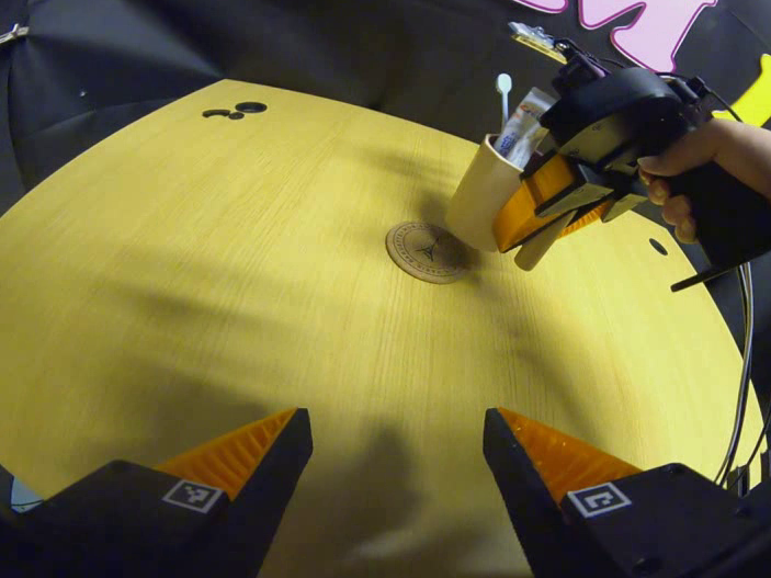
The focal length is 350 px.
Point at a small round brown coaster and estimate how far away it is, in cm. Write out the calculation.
Pixel: (423, 250)
Edge pixels: (386, 239), (474, 268)
Apparent size = sqrt((474 - 386)**2 + (268 - 239)**2) = 93 px
True size ~ 10.0 cm
Depth = focal length * true size / apparent size = 350 * 10.0 / 93 = 37.6 cm
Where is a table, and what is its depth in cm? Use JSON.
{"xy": [195, 297], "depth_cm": 23.9}
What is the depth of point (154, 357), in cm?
19.2
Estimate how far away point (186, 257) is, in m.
0.261
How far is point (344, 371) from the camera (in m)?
0.240
